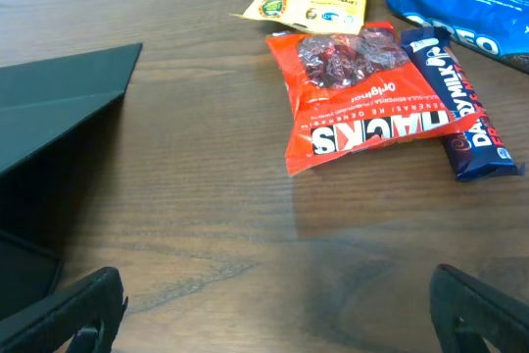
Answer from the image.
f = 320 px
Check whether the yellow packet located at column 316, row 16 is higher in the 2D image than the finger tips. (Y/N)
Y.

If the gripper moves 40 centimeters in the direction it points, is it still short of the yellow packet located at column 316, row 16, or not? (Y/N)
N

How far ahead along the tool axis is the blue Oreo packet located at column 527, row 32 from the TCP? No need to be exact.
16 centimeters in the pointing direction.

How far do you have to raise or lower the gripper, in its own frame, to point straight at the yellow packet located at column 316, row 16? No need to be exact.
Move the gripper 8 centimeters up.

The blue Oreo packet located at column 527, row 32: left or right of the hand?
I'm going with right.

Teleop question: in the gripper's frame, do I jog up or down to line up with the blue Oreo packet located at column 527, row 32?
You'd move up.

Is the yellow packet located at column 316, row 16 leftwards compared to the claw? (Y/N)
N

